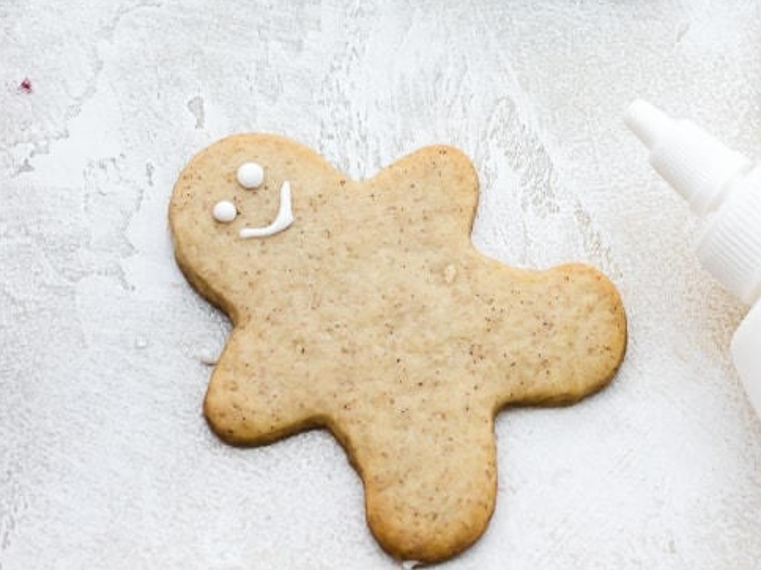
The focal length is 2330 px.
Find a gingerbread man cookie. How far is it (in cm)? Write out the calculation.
Pixel: (382, 323)
Edges: (180, 175), (569, 402)
Apparent size = sqrt((569 - 180)^2 + (402 - 175)^2) = 450 px
Real size ≈ 9.7 cm
Depth = focal length * real size / apparent size = 2330 * 9.7 / 450 = 50.2 cm
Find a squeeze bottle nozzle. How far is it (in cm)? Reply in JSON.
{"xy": [735, 197], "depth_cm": 48.6}
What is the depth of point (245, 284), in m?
0.505
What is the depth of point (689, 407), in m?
0.504
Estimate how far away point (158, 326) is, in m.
0.509
